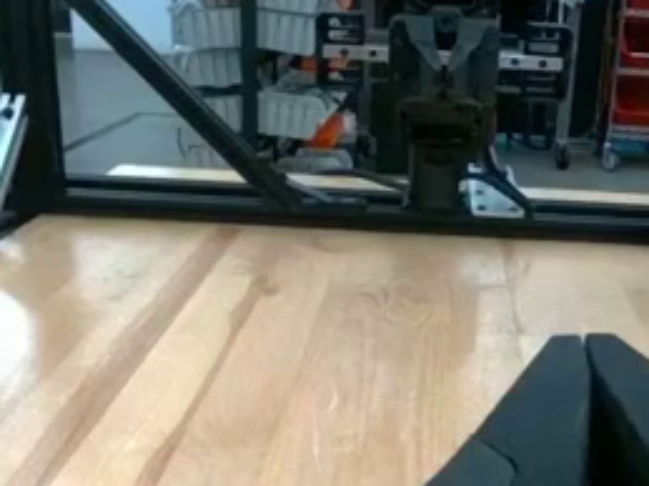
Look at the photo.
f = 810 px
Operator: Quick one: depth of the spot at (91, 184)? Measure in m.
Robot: 0.80
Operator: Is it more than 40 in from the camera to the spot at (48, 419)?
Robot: no
